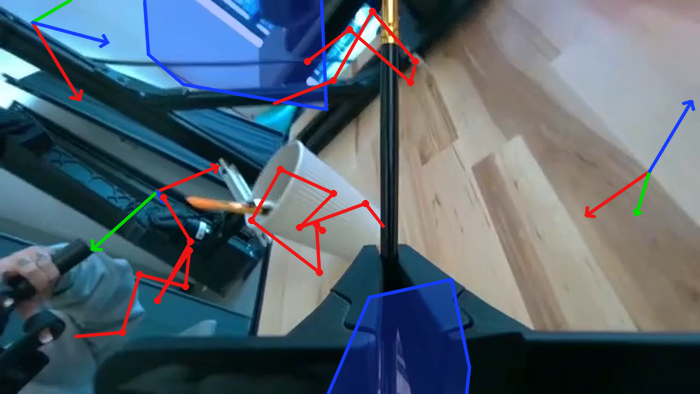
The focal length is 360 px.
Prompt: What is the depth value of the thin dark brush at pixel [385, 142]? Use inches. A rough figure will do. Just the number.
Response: 4

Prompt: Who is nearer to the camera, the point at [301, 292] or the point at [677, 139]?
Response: point at [677, 139]

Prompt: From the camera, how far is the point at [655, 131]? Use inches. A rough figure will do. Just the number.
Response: 8

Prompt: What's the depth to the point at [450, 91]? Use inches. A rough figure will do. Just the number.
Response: 14

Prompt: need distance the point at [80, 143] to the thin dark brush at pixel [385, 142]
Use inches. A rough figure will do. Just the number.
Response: 111

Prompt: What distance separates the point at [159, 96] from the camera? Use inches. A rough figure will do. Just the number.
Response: 19

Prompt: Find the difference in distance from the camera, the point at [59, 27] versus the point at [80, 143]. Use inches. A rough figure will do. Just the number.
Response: 19

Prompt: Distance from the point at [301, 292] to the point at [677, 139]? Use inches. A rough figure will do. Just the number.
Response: 13

